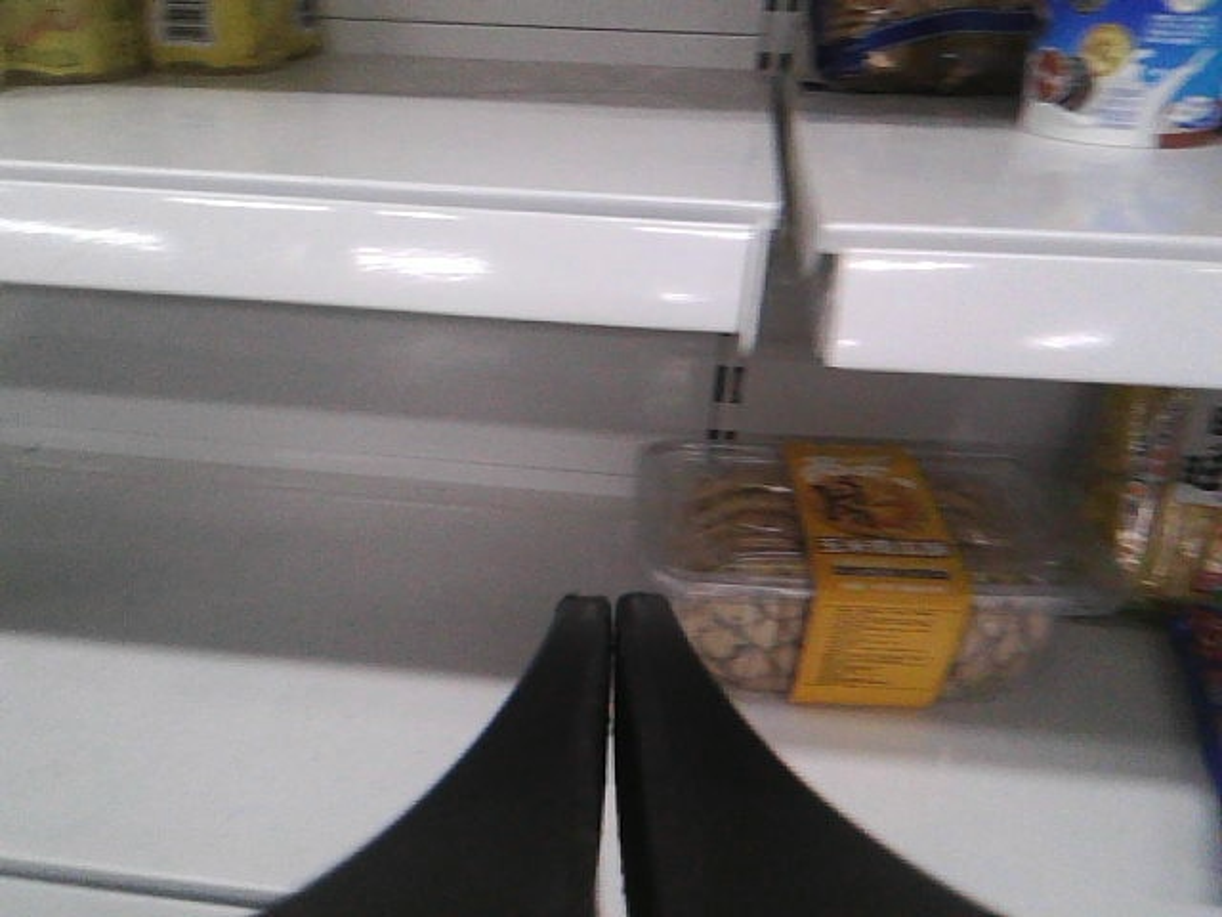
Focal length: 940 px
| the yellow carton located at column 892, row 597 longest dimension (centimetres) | 15.1 |
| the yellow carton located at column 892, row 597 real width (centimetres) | 7.3 |
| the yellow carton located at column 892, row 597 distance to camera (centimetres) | 44.4 |
